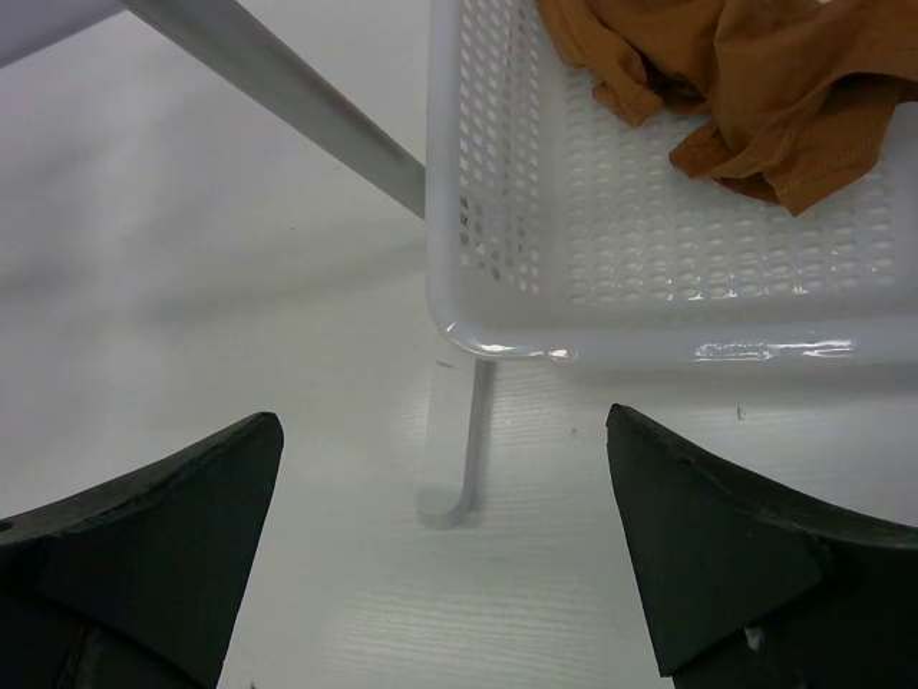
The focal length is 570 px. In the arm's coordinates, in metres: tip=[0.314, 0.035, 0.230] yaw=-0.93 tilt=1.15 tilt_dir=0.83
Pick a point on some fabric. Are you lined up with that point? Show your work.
Fabric: pixel (801, 82)
Going straight down, the gripper lands at: (596, 456)
Gap right in the picture ≈ 0.120 m
Gap up in the picture ≈ 0.163 m
Picture right, in the arm's axes = (cos(yaw), sin(yaw)) = (cos(-0.93), sin(-0.93)) = (0.598, -0.802)
Picture up, in the arm's axes = (-sin(yaw), cos(yaw)) = (0.802, 0.598)
Move = gap right × picture right + gap up × picture up = 0.120 × (0.598, -0.802) + 0.163 × (0.802, 0.598) = (0.202, 0.001) m
Target = tip + move = (0.314, 0.035) + (0.202, 0.001) = (0.516, 0.036) m
Distance to move = √(0.202² + 0.001²) = 0.202 m
Lined up (within 0.02 m)? 0.202 ≥ 0.02, so no
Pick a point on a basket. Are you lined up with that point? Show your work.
Basket: pixel (578, 250)
Going straight down, the gripper lands at: (596, 456)
Gap right in the picture ≈ -0.001 m
Gap up in the picture ≈ 0.128 m
Picture right, in the arm's axes = (cos(yaw), sin(yaw)) = (cos(-0.93), sin(-0.93)) = (0.598, -0.802)
Picture up, in the arm's axes = (-sin(yaw), cos(yaw)) = (0.802, 0.598)
Move = gap right × picture right + gap up × picture up = -0.001 × (0.598, -0.802) + 0.128 × (0.802, 0.598) = (0.102, 0.077) m
Target = tip + move = (0.314, 0.035) + (0.102, 0.077) = (0.416, 0.112) m
Distance to move = √(0.102² + 0.077²) = 0.128 m
Lined up (within 0.02 m)? 0.128 ≥ 0.02, so no
